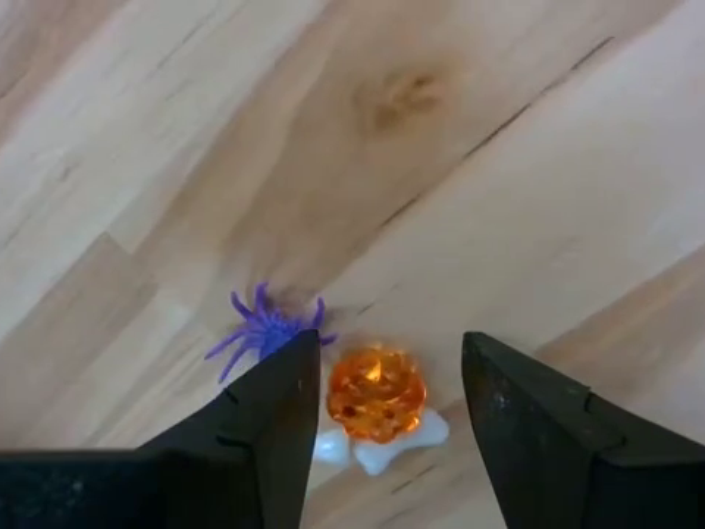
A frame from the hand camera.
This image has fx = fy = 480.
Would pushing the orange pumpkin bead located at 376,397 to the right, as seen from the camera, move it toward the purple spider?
No
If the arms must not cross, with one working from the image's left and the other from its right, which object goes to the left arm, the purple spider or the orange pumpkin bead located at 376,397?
The purple spider
